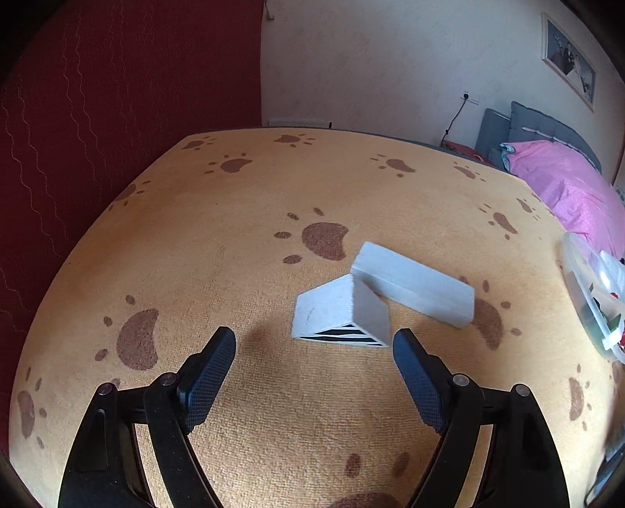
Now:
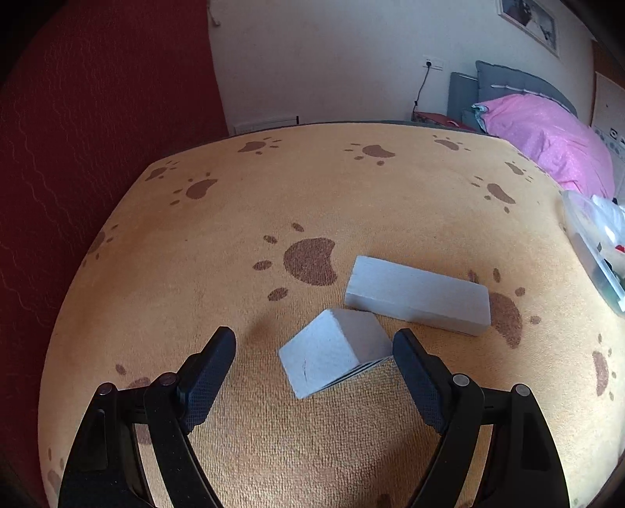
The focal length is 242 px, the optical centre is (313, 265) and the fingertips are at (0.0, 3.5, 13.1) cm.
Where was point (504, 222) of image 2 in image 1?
[502, 247]
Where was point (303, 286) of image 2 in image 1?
[315, 257]
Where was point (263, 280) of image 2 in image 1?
[281, 246]
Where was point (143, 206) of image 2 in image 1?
[178, 170]
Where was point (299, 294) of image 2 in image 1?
[310, 263]
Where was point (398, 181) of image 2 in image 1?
[413, 193]
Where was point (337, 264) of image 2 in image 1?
[347, 246]
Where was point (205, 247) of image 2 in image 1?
[233, 212]
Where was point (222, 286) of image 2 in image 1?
[244, 245]
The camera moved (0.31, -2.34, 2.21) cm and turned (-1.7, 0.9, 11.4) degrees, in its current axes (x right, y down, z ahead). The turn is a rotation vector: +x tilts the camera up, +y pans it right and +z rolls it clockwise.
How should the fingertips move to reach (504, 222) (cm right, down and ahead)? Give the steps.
In image 1: (502, 247)
Lens distortion: too large to triangulate
Depth by eye ~ 18.1 cm
Right of the camera ~ 18.9 cm
Down from the camera ~ -4.2 cm
Offset = (right, down, depth) - fingertips = (18.9, -4.2, 18.1) - (0.0, 3.5, 13.1) = (18.9, -7.7, 5.0) cm
Between the fingers? no
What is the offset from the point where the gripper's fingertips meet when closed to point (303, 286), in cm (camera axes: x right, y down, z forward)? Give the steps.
In image 1: (315, 257)
Lens distortion: small
Corrected for the turn = (315, 257) rotated by (1.7, -0.9, -11.4) degrees = (309, 250)
Disparity in y = 250 - 286 = -36 px
Pixels from centre = 250 - 265 = -15 px
Depth = (focal length * move down - pixels from centre * move ahead) / disparity = (242 * (-2.34) - (-15) * 2.21) / (-36) = (-566.28 - (-33.15)) / (-36) = -533.13 / (-36) = 14.8 cm
Right of the camera = (x - centre x) * depth / focal length = (303 - 313) * 14.8 / 242 = -0.6 cm
Down from the camera = (y - centre y) * depth / focal length = (286 - 265) * 14.8 / 242 = 1.3 cm
Offset = (right, down, depth) - fingertips = (-0.6, 1.3, 14.8) - (0.0, 3.5, 13.1) = (-0.6, -2.2, 1.7) cm
Between the fingers? no
